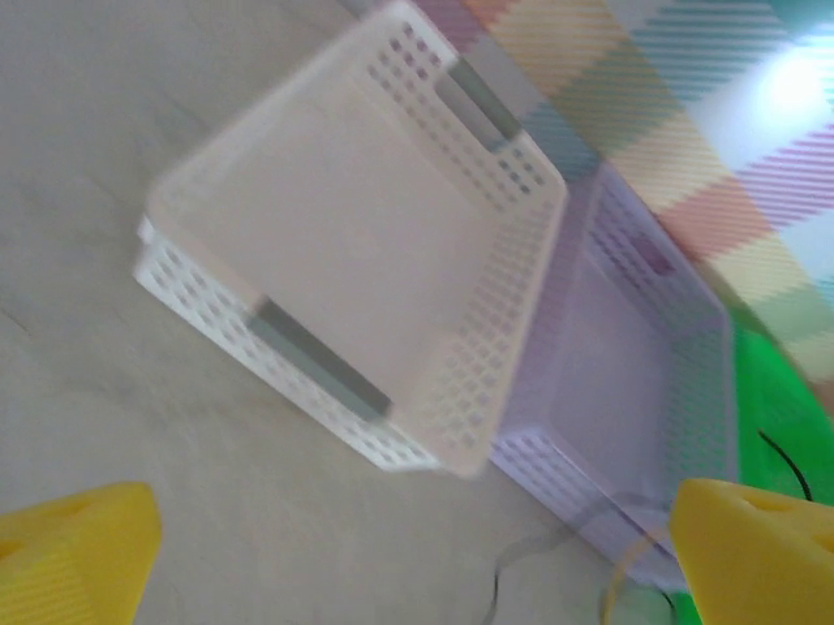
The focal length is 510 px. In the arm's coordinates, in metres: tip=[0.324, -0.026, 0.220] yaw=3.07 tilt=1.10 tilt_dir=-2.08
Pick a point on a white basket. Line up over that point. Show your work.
White basket: pixel (348, 207)
Going straight down, the gripper lands at: (129, 552)
Error right in the picture ≈ 0.095 m
Error up in the picture ≈ 0.237 m
Picture right, in the arm's axes = (cos(yaw), sin(yaw)) = (cos(3.07), sin(3.07)) = (-0.997, 0.072)
Picture up, in the arm's axes = (-sin(yaw), cos(yaw)) = (-0.072, -0.997)
Move = error right · picture right + error up · picture up = 0.095 · (-0.997, 0.072) + 0.237 · (-0.072, -0.997) = (-0.112, -0.229) m
Target = tip + move = (0.324, -0.026) + (-0.112, -0.229) = (0.212, -0.255) m
Length of the move = √((-0.112)² + (-0.229)²) = 0.255 m
Lined up before the move (within 0.02 m)? 0.255 ≥ 0.02, so no
